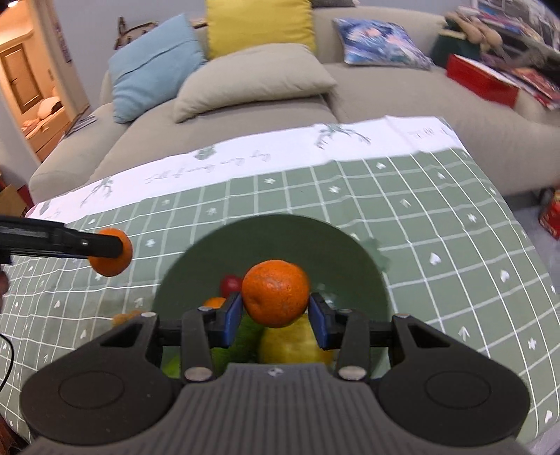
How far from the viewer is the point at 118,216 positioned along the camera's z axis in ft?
1.441

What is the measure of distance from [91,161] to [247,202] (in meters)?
0.662

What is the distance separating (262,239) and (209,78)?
2.039ft

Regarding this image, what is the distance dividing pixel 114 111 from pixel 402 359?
117.8cm

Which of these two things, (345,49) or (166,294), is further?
(345,49)

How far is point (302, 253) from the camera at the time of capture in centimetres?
26.0

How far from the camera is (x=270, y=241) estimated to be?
0.263m

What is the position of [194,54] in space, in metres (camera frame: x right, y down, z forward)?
(-0.323, -0.717, 0.812)

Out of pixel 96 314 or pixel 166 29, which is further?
pixel 166 29

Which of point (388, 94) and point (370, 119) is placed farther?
point (388, 94)

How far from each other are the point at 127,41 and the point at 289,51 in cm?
89.7

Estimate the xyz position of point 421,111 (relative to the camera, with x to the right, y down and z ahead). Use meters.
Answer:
(0.359, -0.311, 0.526)

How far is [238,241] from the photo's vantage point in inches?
10.26

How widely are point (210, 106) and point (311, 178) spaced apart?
0.410 m

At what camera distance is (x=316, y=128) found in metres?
0.517

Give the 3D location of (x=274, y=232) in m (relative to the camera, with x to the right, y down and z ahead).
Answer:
(-0.002, -0.004, 0.258)

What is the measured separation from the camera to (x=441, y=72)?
704 millimetres

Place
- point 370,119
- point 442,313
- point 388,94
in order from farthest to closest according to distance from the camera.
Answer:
point 388,94 → point 370,119 → point 442,313

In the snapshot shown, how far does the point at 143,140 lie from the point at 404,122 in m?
0.686

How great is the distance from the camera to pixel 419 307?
242 mm

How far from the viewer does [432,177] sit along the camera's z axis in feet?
1.196

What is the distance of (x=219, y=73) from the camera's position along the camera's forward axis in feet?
2.106

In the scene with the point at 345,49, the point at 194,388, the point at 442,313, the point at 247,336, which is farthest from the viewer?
the point at 345,49
